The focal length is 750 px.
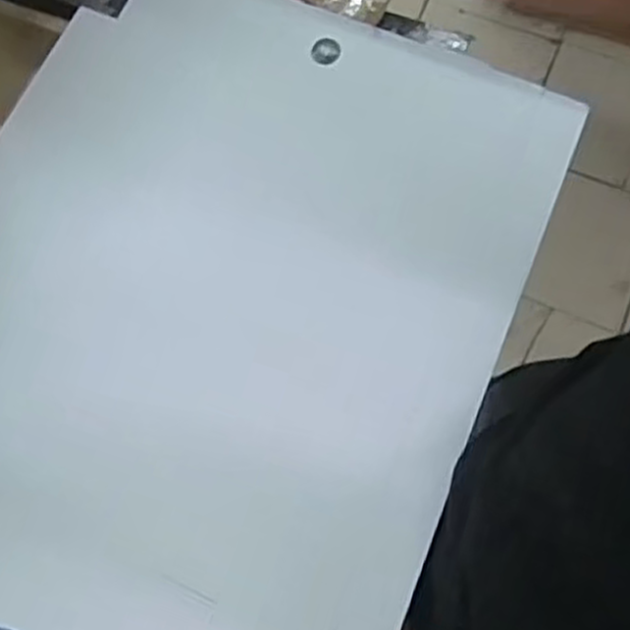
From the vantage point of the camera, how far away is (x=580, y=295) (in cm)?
147.1

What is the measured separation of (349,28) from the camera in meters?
0.687

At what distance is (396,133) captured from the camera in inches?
27.21

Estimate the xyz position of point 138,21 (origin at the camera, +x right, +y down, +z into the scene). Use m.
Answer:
(-0.162, -0.271, 0.668)

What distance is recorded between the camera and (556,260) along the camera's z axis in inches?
58.69

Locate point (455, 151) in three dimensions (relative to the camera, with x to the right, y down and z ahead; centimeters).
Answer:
(12.4, -14.8, 69.0)

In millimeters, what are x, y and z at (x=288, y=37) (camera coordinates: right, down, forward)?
(-26, -256, 683)

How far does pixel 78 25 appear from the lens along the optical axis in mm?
658

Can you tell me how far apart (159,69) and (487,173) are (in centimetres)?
30.9

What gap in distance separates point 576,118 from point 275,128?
264mm

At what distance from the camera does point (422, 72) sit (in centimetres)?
68.8

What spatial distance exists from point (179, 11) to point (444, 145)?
0.895 feet

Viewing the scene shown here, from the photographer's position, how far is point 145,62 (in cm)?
66.4

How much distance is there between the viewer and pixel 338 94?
0.685 m

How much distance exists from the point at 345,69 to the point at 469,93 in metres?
0.112

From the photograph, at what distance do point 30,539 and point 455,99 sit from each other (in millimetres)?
512

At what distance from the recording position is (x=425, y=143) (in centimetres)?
69.1

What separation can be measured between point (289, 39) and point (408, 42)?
10.8 cm
